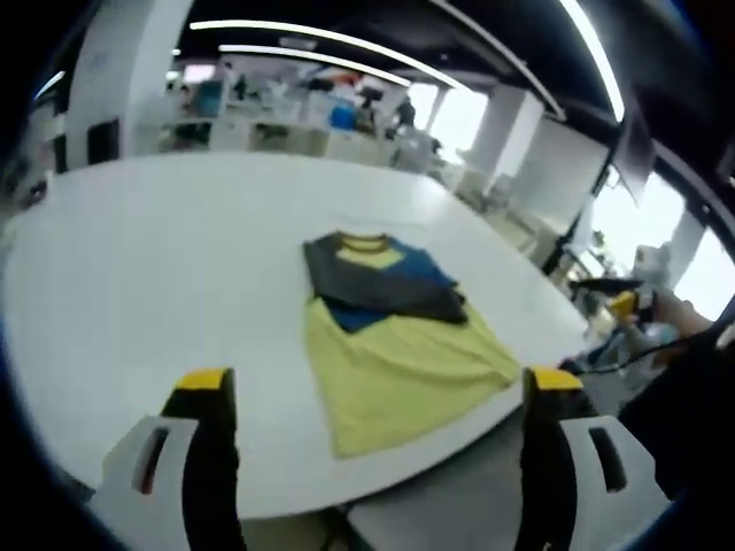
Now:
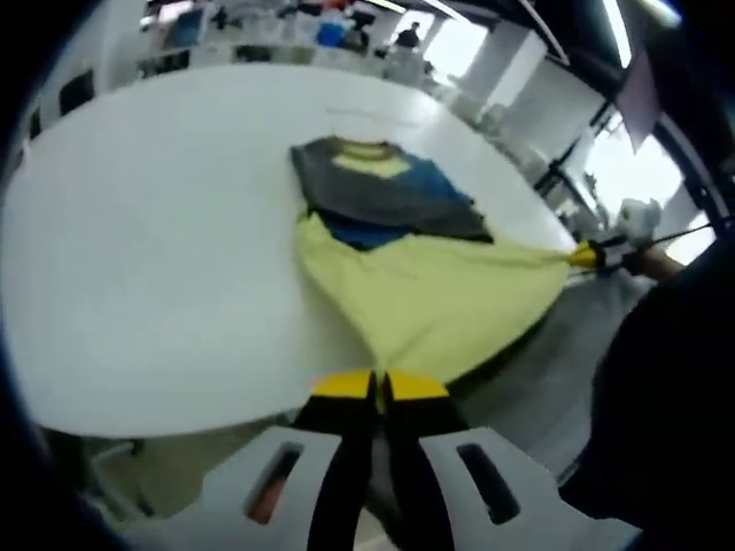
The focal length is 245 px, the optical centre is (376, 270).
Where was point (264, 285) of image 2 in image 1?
[293, 412]
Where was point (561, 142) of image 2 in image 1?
[568, 205]
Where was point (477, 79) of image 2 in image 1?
[482, 151]
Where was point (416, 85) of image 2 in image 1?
[423, 168]
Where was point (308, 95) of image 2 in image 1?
[324, 198]
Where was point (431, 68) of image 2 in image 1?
[438, 145]
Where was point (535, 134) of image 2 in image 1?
[542, 200]
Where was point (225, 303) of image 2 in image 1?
[261, 425]
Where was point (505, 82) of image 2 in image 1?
[509, 150]
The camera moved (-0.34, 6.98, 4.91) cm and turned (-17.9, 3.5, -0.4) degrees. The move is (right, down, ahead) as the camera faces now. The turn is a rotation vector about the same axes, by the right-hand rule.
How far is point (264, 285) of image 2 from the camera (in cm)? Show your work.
Match in image 1: (293, 412)
Lens distortion: too large to triangulate
Estimated depth ≈ 22.1 cm
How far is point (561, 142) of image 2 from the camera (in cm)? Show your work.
Match in image 1: (568, 205)
Lens distortion: too large to triangulate
Estimated depth ≈ 302.7 cm
